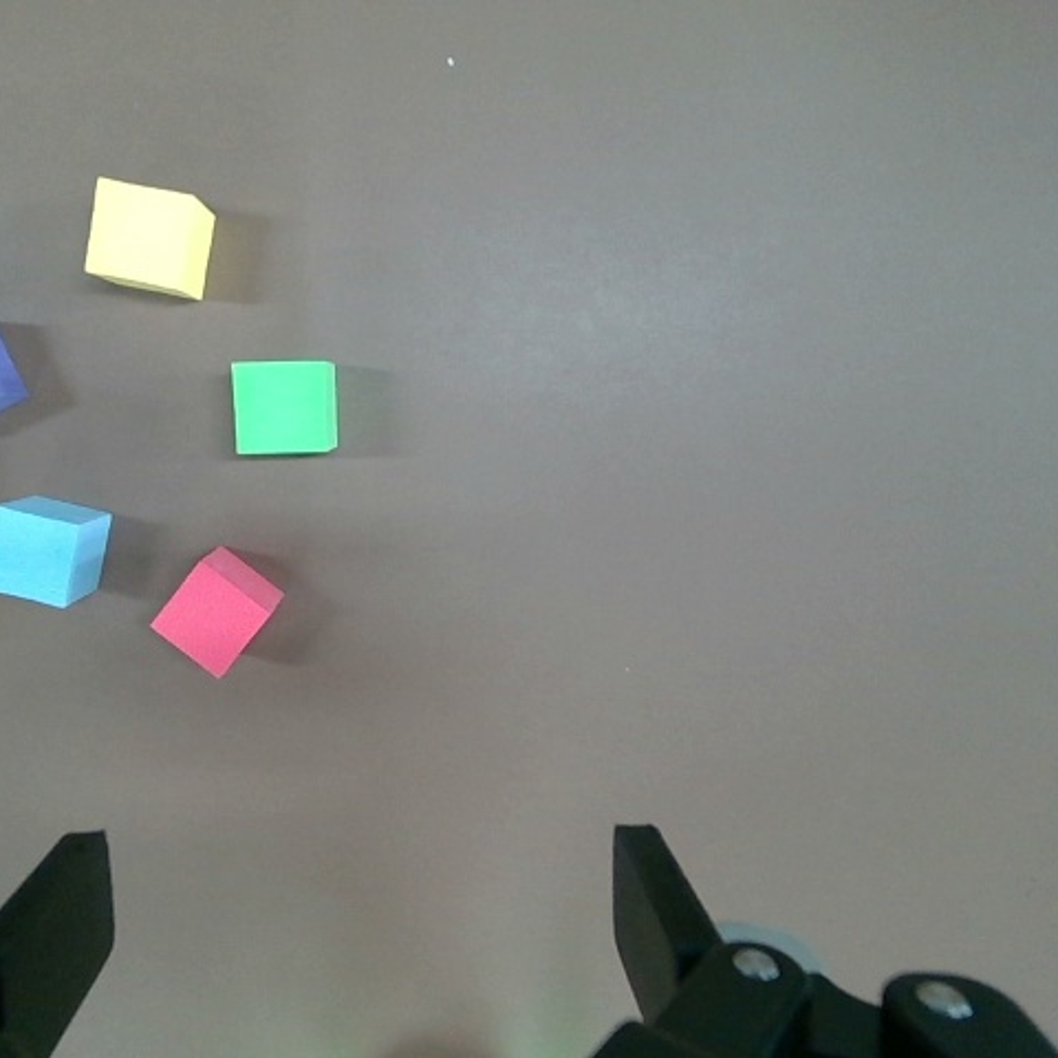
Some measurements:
If the red block at (x=210, y=618) were turned to face the light blue cube at (x=45, y=556), would it be facing to the left or right in the photo?
Answer:
left
In this frame rotated by 180 degrees, is the green cube at (x=285, y=397) to the right or left of the light blue cube at (x=45, y=556)?
Answer:
left
For the red block at (x=210, y=618) to be deleted by the crop, which half of the frame should be trimmed off, left or right?
Answer:
left
When a scanner sweeps this picture from top to bottom, does it reach the red block at (x=210, y=618) later than the green cube at (x=285, y=397)?
Answer:
yes
